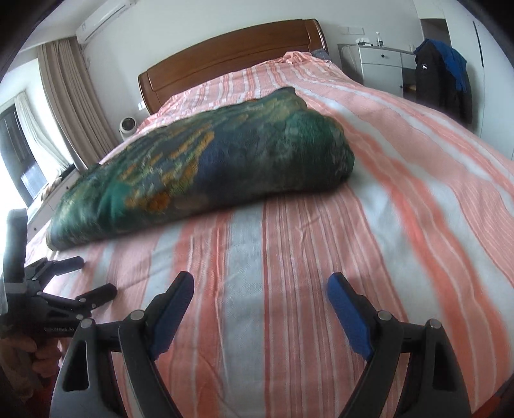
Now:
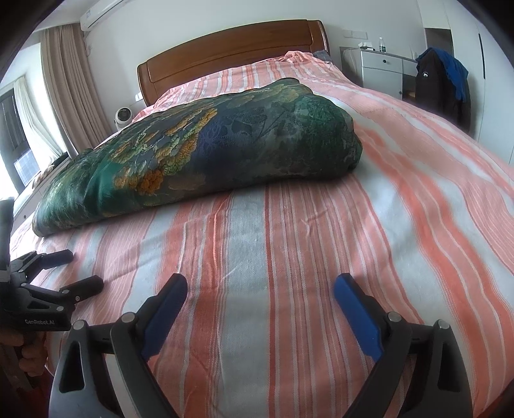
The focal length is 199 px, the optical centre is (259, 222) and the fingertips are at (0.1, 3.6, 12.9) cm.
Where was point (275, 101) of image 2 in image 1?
[267, 120]
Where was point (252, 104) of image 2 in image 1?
[247, 126]
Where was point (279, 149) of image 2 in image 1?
[273, 168]
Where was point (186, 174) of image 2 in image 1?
[190, 195]
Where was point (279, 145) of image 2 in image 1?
[272, 165]
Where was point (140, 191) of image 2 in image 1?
[150, 211]
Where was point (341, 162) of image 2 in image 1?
[332, 175]
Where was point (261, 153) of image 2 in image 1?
[257, 173]
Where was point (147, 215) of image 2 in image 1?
[156, 230]
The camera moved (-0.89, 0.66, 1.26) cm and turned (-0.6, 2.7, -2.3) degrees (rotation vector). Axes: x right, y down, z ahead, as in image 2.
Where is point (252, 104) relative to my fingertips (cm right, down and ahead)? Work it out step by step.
Same point in image 1: (247, 126)
Lens distortion: too large to triangulate
Depth by eye ≈ 13.7 cm
Right of the camera ≈ -0.5 cm
Down from the camera ≈ -9.2 cm
Offset = (right, down, depth) − fingertips = (-0.5, -9.2, 13.7) − (0.1, 3.6, 12.9) = (-0.6, -12.8, 0.8) cm
If I closed now, would that point be between the fingertips? no
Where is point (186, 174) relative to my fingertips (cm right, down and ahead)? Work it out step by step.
Same point in image 1: (190, 195)
Lens distortion: too large to triangulate
Depth by eye ≈ 14.6 cm
Right of the camera ≈ -5.8 cm
Down from the camera ≈ -3.7 cm
Offset = (right, down, depth) − fingertips = (-5.8, -3.7, 14.6) − (0.1, 3.6, 12.9) = (-5.9, -7.3, 1.7) cm
If I closed now, would that point be between the fingertips? no
